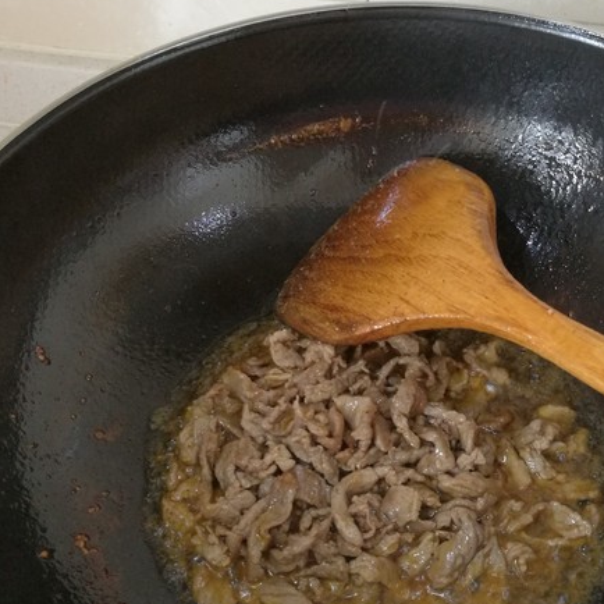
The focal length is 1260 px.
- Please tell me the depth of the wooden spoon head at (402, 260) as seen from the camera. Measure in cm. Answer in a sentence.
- The camera is separated from the wooden spoon head at (402, 260) by 44.7cm.
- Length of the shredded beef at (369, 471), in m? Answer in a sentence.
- The length of the shredded beef at (369, 471) is about 0.143m.
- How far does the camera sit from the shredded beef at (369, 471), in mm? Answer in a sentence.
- The camera sees the shredded beef at (369, 471) at a depth of 431mm.
